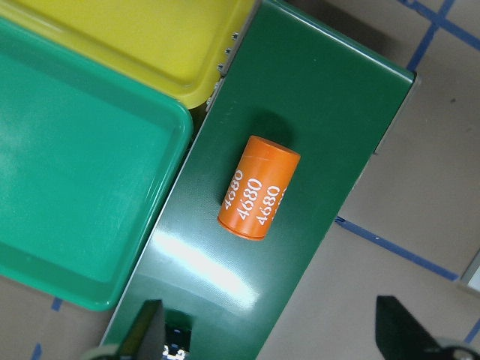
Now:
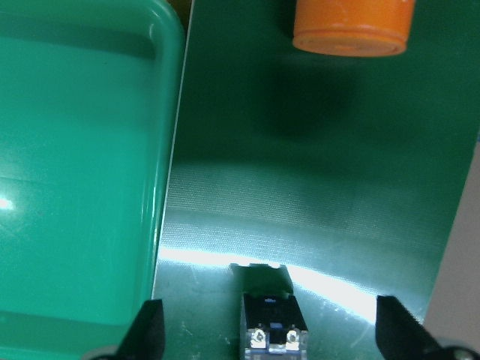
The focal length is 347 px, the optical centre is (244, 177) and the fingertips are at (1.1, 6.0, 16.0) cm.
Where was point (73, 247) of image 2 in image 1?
[88, 226]
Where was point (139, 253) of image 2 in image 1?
[128, 241]
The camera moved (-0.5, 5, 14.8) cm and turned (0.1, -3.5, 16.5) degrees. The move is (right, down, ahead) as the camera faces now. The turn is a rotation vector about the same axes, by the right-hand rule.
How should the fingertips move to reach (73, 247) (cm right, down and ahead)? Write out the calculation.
Match in image 1: (88, 226)
Lens distortion: small
With the camera's turn undone = (88, 226) rotated by (-0.1, 3.5, -16.5) degrees = (132, 264)
Shift in x = 132 − 73 = 59 px
Pixels from centre = 132 − 244 = -112 px
Depth = (focal length × move right − pixels from centre × move ahead) ÷ shift = (347 × (-0.5) − (-112) × 14.8) ÷ 59 = (-173.5 − (-1657.6)) ÷ 59 = 1484.1 ÷ 59 = 25.2 cm
Right of the camera = (x − centre x) × depth ÷ focal length = (73 − 244) × 25.2 ÷ 347 = -12.4 cm
Down from the camera = (y − centre y) × depth ÷ focal length = (247 − 177) × 25.2 ÷ 347 = 5.1 cm
From the fingertips = (right, down, depth) − fingertips = (-12.4, 5.1, 25.2) − (1.1, 6.0, 16.0) = (-13.5, -0.9, 9.2) cm
Between the fingers? no
